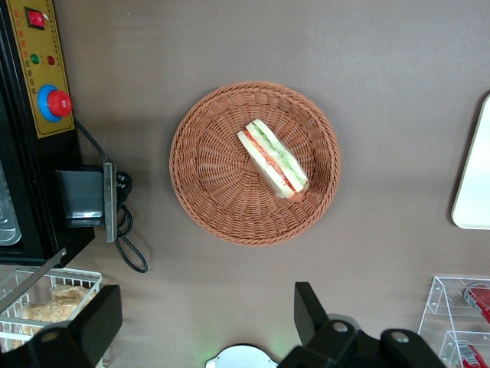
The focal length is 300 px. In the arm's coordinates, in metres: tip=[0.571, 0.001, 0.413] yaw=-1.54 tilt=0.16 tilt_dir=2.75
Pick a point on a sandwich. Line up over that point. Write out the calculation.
Sandwich: at (276, 162)
Where the gripper would land: (251, 156)
Gap right in the picture ≈ 0.040 m
Gap up in the picture ≈ -0.005 m
Picture right, in the arm's axes = (cos(yaw), sin(yaw)) = (cos(-1.54), sin(-1.54)) = (0.031, -1.000)
Picture up, in the arm's axes = (-sin(yaw), cos(yaw)) = (1.000, 0.031)
Move = gap right · picture right + gap up · picture up = 0.040 · (0.031, -1.000) + (-0.005) · (1.000, 0.031) = (-0.004, -0.040) m
Goal = tip + move = (0.571, 0.001) + (-0.004, -0.040) = (0.567, -0.039) m
Distance to move = √((-0.004)² + (-0.040)²) = 0.040 m
Already lined up (within 0.02 m)? 0.040 ≥ 0.02, so no
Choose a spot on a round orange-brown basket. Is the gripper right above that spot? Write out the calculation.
Round orange-brown basket: at (222, 191)
Where the gripper would land: (251, 156)
Gap right in the picture ≈ -0.058 m
Gap up in the picture ≈ -0.079 m
Picture right, in the arm's axes = (cos(yaw), sin(yaw)) = (cos(-1.54), sin(-1.54)) = (0.031, -1.000)
Picture up, in the arm's axes = (-sin(yaw), cos(yaw)) = (1.000, 0.031)
Move = gap right · picture right + gap up · picture up = -0.058 · (0.031, -1.000) + (-0.079) · (1.000, 0.031) = (-0.081, 0.056) m
Goal = tip + move = (0.571, 0.001) + (-0.081, 0.056) = (0.490, 0.057) m
Distance to move = √((-0.081)² + 0.056²) = 0.098 m
Lined up (within 0.02 m)? 0.098 ≥ 0.02, so no
